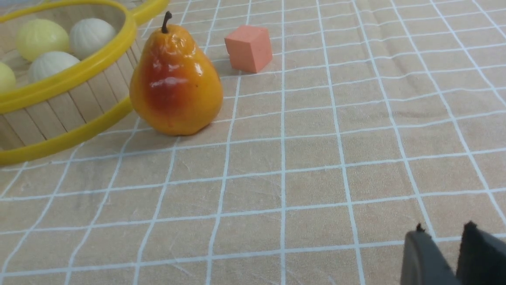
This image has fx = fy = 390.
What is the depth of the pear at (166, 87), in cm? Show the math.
Actual size ≈ 7.8 cm
Opposite edges: (138, 115), (203, 52)
Apparent size = √((203 - 138)² + (115 - 52)²) = 91 px
Depth = focal length · actual size / apparent size = 390 · 7.8 / 91 = 33.4 cm
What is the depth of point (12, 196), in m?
0.336
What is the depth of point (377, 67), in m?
0.418
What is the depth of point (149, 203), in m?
0.309
